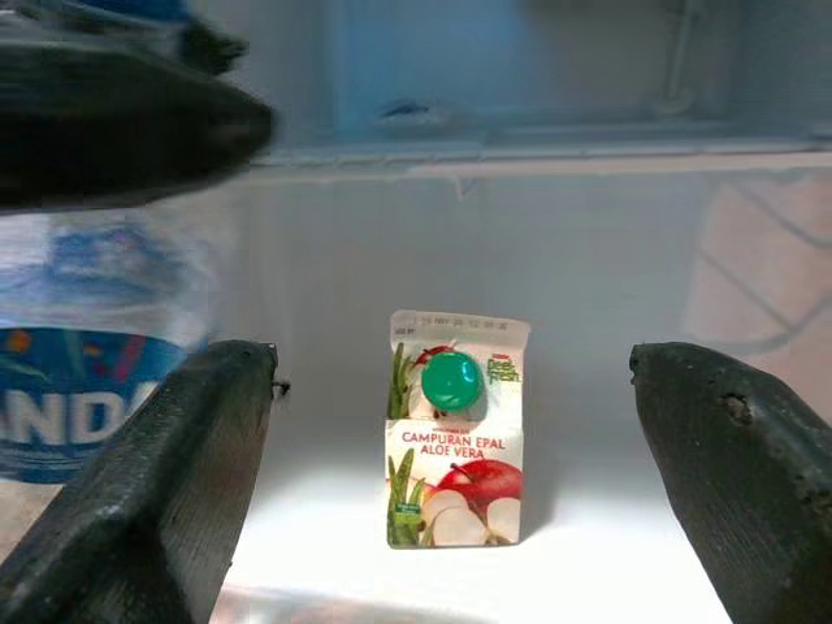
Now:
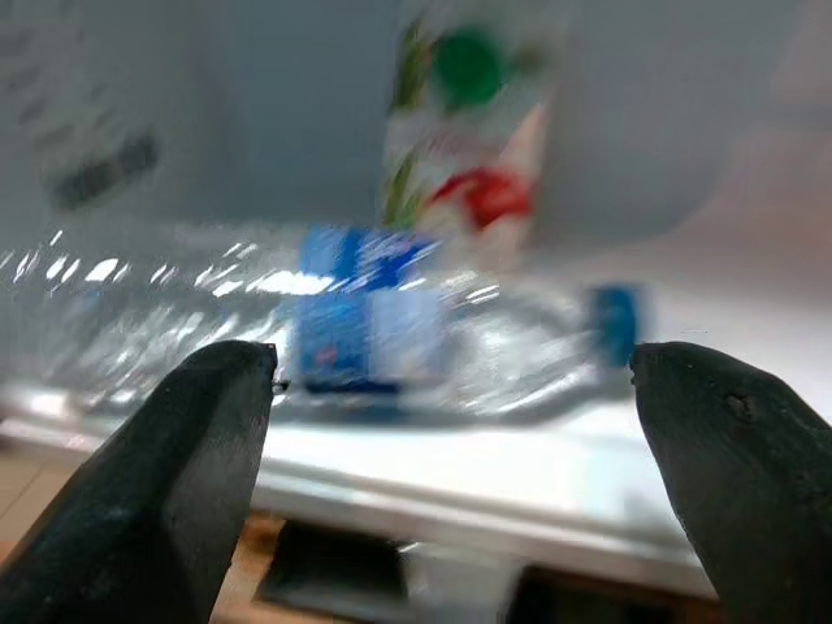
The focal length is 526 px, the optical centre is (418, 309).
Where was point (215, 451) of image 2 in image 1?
on the gripper
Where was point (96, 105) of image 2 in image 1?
hidden
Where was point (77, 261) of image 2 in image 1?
hidden
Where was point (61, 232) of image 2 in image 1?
hidden
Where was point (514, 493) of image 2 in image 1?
out of view
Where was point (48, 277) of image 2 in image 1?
hidden
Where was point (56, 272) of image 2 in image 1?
hidden
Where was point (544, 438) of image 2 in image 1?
out of view
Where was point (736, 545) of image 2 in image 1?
on the gripper
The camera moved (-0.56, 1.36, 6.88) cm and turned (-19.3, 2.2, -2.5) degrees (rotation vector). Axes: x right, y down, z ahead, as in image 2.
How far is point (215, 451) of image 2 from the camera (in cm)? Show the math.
Same point in image 1: it moves with the camera, so can't triangulate
Depth by eye ~ 7.1 cm
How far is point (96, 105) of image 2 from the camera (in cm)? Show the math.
Same point in image 1: hidden, so can't triangulate
Depth by eye ~ 20.8 cm
